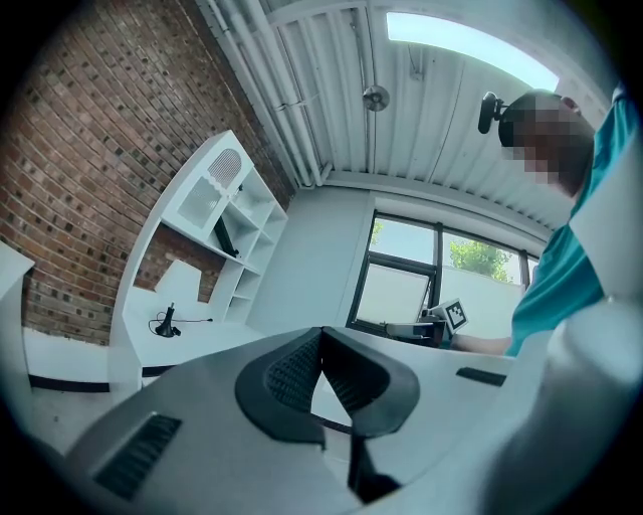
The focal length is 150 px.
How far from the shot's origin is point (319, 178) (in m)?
1.735

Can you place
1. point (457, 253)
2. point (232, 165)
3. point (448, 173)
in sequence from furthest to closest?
point (457, 253)
point (448, 173)
point (232, 165)

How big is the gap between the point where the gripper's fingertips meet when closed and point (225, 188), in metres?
1.031

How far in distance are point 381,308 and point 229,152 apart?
6.826ft

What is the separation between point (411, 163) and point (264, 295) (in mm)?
2324

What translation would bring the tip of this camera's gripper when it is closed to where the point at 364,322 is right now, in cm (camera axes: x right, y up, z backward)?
(48.0, -68.9, -147.2)

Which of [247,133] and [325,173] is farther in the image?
[325,173]

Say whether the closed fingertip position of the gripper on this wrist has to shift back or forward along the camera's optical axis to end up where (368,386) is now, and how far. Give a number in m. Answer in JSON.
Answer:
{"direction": "back", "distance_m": 0.047}

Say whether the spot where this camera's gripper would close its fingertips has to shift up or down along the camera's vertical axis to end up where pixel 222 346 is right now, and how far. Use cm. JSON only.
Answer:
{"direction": "down", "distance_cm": 46.2}

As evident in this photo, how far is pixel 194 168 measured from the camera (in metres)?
0.595

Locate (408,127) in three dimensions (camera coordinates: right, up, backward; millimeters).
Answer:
(899, 1319, -1143)

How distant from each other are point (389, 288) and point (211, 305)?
1.916 metres

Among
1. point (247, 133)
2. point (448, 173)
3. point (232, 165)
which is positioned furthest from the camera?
point (448, 173)

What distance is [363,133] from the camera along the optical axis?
4.601 ft

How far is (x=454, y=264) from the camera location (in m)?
1.686

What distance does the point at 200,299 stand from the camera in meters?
1.086

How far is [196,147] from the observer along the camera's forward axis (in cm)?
75.4

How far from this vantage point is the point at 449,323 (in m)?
0.253

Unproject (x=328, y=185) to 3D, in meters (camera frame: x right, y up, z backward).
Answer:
(0.110, 1.025, -2.086)

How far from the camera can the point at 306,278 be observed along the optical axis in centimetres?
162.2

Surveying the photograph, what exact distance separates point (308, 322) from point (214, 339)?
89.9cm

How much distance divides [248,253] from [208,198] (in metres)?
0.544

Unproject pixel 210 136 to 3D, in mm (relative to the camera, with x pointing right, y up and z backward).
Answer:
(-828, 903, -813)

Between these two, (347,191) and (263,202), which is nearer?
(263,202)

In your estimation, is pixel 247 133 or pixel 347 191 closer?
pixel 247 133

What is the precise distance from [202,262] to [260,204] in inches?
28.47

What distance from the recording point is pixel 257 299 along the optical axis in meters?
1.628
